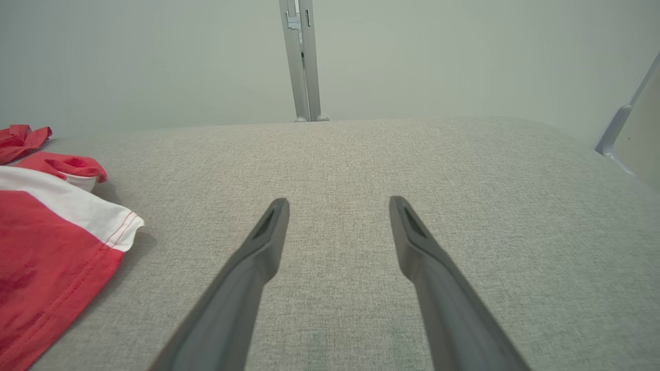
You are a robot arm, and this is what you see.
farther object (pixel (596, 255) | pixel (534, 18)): Pixel (534, 18)
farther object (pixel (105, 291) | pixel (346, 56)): Pixel (346, 56)
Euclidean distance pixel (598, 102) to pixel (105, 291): 1072 mm
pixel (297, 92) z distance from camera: 677 mm
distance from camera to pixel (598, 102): 660 mm
